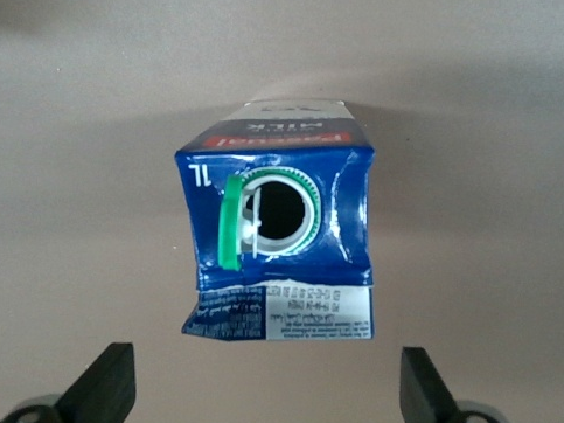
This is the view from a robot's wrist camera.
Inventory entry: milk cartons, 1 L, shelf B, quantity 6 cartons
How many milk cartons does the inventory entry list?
The inventory entry lists 6 cartons.
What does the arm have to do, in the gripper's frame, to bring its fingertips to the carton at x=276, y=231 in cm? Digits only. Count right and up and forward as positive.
[0.3, 5.1, 0.3]
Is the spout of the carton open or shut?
Open
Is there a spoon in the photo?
No, there is no spoon in the photo.
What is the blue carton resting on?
The blue carton is resting on a plain, pale surface.
